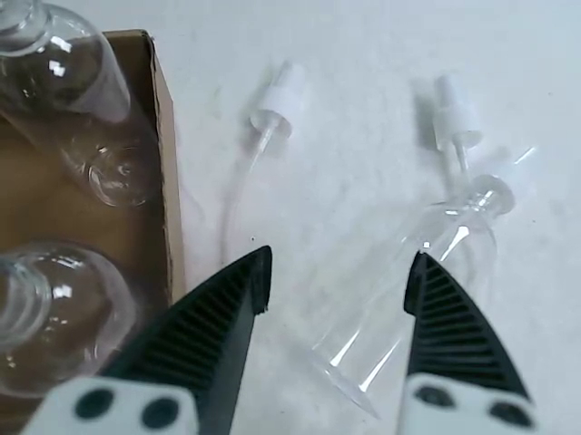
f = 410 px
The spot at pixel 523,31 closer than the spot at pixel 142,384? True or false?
False.
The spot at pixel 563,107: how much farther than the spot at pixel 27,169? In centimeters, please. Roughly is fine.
5 centimetres.
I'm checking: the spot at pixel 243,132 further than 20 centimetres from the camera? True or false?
True.
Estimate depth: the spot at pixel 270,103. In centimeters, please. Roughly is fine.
23 centimetres.
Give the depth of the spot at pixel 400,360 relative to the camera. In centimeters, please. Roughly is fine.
20 centimetres.
